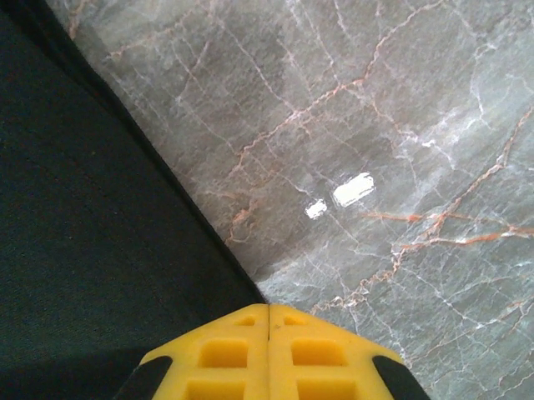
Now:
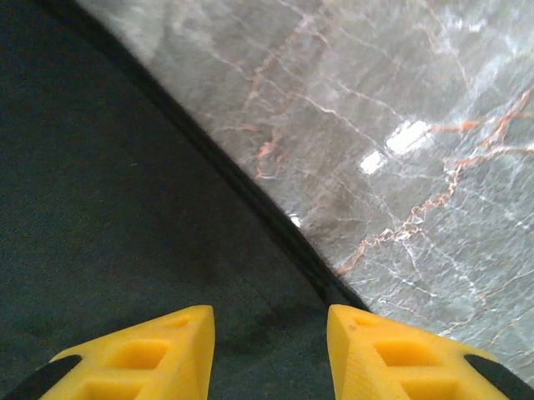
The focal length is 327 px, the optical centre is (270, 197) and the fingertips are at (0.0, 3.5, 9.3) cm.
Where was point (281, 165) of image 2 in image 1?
[252, 231]
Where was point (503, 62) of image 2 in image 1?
[444, 173]
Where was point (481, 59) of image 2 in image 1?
[428, 168]
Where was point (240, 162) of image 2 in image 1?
[215, 224]
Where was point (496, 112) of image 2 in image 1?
[435, 210]
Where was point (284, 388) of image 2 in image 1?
out of view
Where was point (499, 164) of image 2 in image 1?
[434, 251]
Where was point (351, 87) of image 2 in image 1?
[324, 174]
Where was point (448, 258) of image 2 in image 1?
[385, 326]
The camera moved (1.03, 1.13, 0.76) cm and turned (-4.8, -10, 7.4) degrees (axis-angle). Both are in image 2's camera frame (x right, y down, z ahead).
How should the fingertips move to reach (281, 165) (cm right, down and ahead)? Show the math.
Match in image 1: (252, 231)
Lens distortion: small
Corrected for the turn = (252, 231) rotated by (4.8, 10, -7.4) degrees = (312, 202)
Disparity in y = 202 - 165 = 37 px
Pixels from centre = 202 - 197 = 5 px
Depth = (focal length * move down - pixels from centre * move ahead) / disparity = (327 * 1.13 - 5 * 0.76) / 37 = (369.51 - 3.8) / 37 = 365.71 / 37 = 9.9 cm
Right of the camera = (x - centre x) * depth / focal length = (281 - 270) * 9.9 / 327 = 0.3 cm
Down from the camera = (y - centre y) * depth / focal length = (165 - 197) * 9.9 / 327 = -1.0 cm
Offset = (right, down, depth) - fingertips = (0.3, -1.0, 9.9) - (0.0, 3.5, 9.3) = (0.3, -4.5, 0.6) cm
Between the fingers? no
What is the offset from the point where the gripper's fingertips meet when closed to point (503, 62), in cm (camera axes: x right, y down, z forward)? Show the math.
Match in image 1: (444, 173)
Lens distortion: small
Corrected for the turn = (444, 173) rotated by (4.8, 10, -7.4) degrees = (521, 111)
Disparity in y = 111 - 62 = 49 px
Pixels from centre = 111 - 197 = -86 px
Depth = (focal length * move down - pixels from centre * move ahead) / disparity = (327 * 1.13 - (-86) * 0.76) / 49 = (369.51 - (-65.36)) / 49 = 434.87 / 49 = 8.9 cm
Right of the camera = (x - centre x) * depth / focal length = (503 - 270) * 8.9 / 327 = 6.3 cm
Down from the camera = (y - centre y) * depth / focal length = (62 - 197) * 8.9 / 327 = -3.7 cm
Offset = (right, down, depth) - fingertips = (6.3, -3.7, 8.9) - (0.0, 3.5, 9.3) = (6.3, -7.2, -0.4) cm
Between the fingers? no
